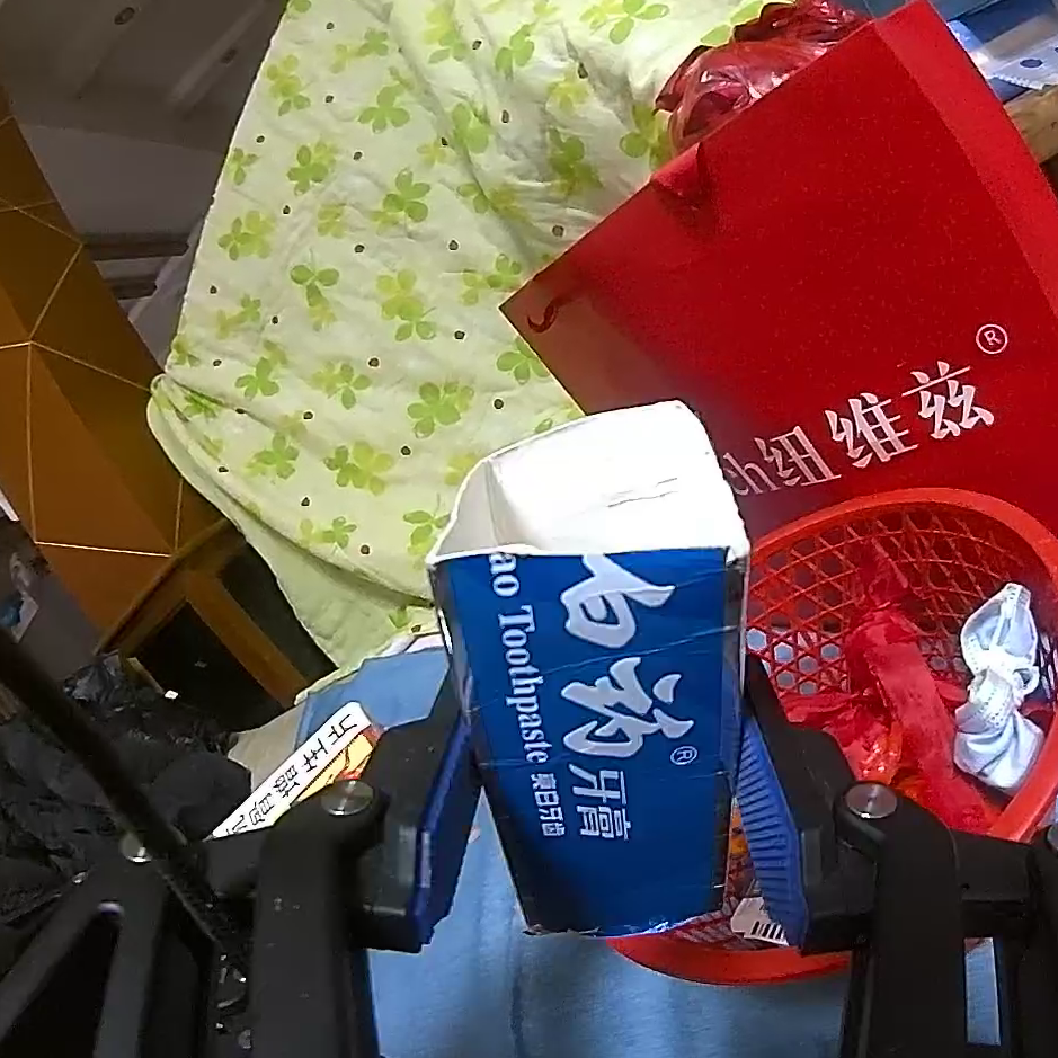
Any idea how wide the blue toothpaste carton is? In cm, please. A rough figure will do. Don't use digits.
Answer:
four centimetres
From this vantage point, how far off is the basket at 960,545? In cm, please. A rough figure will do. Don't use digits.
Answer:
twenty-nine centimetres
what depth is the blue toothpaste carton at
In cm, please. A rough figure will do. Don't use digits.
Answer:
eight centimetres
